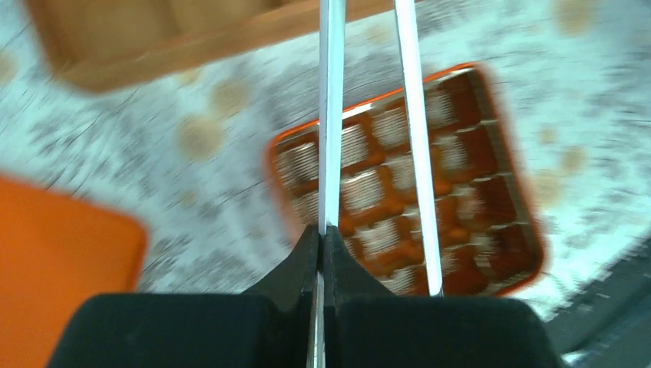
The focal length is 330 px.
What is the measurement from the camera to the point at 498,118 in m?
0.26

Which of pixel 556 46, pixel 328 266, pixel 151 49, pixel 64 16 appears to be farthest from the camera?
pixel 556 46

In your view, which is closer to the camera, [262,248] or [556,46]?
[262,248]

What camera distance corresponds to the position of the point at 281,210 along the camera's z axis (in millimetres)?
290

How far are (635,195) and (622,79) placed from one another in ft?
0.39

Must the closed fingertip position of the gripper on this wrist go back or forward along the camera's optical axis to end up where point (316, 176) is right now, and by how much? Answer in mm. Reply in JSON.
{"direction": "forward", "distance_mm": 136}

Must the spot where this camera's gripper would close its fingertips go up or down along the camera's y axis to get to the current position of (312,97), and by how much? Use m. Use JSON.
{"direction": "up", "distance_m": 0.097}

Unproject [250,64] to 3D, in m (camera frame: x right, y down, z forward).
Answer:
(-0.065, -0.104, 0.278)

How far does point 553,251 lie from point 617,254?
0.07 m

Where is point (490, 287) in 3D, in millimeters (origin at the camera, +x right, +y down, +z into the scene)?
(139, 86, 280)

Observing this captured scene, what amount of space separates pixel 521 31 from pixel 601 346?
0.33m

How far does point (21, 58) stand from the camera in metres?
0.26

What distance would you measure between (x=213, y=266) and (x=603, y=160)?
0.39 metres

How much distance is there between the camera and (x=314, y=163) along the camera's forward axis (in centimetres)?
28.5

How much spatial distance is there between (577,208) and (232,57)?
0.36 meters

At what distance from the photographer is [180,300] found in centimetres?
3.3

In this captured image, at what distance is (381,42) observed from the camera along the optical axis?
29.1 centimetres

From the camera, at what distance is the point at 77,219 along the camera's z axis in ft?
0.87

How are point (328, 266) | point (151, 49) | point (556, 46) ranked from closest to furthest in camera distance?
1. point (328, 266)
2. point (151, 49)
3. point (556, 46)

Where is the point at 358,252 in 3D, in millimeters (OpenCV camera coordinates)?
(27, 58, 293)

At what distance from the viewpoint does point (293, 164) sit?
0.929 feet

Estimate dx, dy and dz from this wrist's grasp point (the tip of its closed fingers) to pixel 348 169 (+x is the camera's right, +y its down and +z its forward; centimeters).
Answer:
(2.1, -3.5, 13.9)

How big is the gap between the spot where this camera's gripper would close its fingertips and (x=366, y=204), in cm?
14.7

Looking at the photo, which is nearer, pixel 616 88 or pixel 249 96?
pixel 249 96

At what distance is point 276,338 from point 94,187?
29.6 centimetres

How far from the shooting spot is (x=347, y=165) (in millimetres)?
288

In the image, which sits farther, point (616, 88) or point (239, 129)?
point (616, 88)
